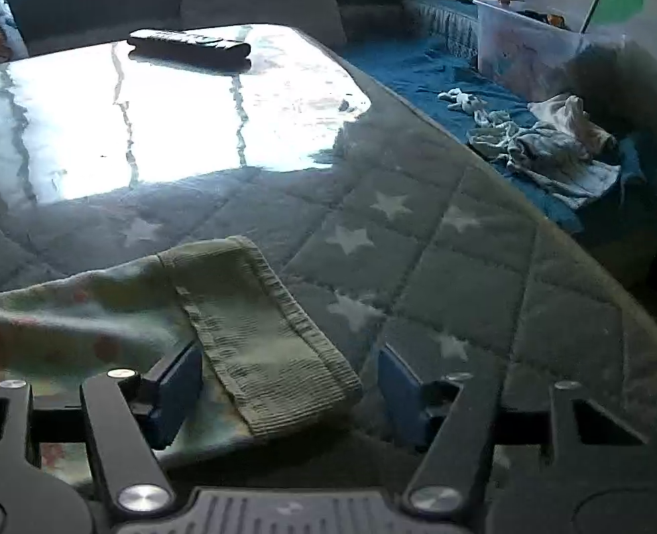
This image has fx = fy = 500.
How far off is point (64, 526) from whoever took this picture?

Looks like 5 centimeters.

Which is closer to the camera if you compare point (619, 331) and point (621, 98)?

Point (619, 331) sits closer.

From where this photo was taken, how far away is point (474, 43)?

Maybe 150 centimeters.

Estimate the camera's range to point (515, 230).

It's 25 centimeters away.

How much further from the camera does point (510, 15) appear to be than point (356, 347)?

The gap is 103 centimeters.

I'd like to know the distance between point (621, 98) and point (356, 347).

It's about 140 centimeters.

